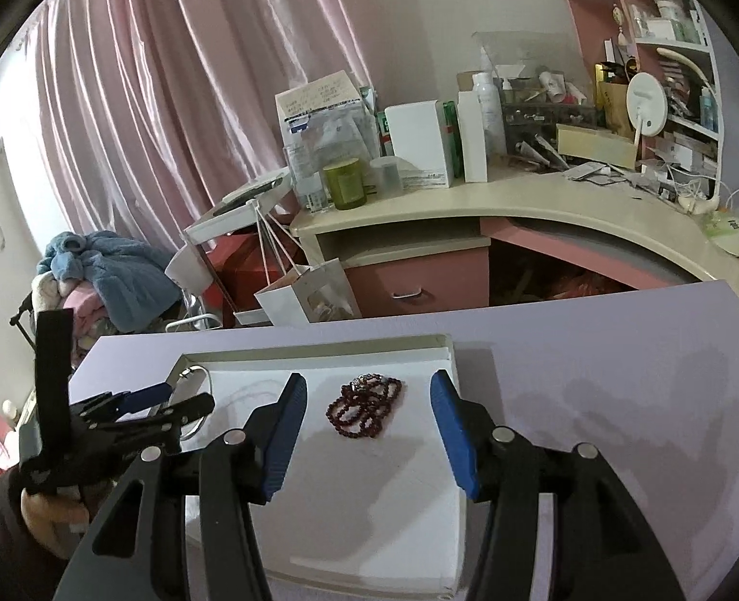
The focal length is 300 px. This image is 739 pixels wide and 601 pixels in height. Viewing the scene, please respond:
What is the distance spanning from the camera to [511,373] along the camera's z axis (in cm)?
21.1

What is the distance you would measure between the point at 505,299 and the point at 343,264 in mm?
482

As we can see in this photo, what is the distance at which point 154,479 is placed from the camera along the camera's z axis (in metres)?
0.052

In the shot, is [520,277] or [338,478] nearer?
[338,478]

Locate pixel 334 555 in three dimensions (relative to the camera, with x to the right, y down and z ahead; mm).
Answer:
(-22, 160, 135)

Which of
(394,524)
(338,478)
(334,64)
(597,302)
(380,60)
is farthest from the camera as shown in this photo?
(334,64)

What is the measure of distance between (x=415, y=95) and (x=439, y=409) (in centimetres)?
89.6

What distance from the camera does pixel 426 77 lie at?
679mm

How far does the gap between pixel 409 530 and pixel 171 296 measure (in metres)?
1.172

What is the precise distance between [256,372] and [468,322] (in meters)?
0.213

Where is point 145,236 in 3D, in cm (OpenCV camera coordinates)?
(-98.7, -28.2, 101.6)

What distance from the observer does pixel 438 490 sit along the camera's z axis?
0.515 feet

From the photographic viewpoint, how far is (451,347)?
22.4 centimetres

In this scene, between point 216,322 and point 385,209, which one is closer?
point 385,209

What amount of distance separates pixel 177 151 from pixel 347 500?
104.2cm

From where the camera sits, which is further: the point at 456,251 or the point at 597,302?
the point at 456,251

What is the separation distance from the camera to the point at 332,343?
0.834 feet

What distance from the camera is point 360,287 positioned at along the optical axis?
65.9 cm

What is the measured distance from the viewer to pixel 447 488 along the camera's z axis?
0.156 m

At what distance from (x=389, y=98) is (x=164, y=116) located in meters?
0.717

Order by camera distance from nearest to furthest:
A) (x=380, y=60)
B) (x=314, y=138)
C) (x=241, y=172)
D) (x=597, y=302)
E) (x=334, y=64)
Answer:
(x=597, y=302) → (x=314, y=138) → (x=380, y=60) → (x=334, y=64) → (x=241, y=172)

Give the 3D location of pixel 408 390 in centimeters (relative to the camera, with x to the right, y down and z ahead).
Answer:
(3.0, 7.0, 22.3)

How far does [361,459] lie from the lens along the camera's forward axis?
0.188m
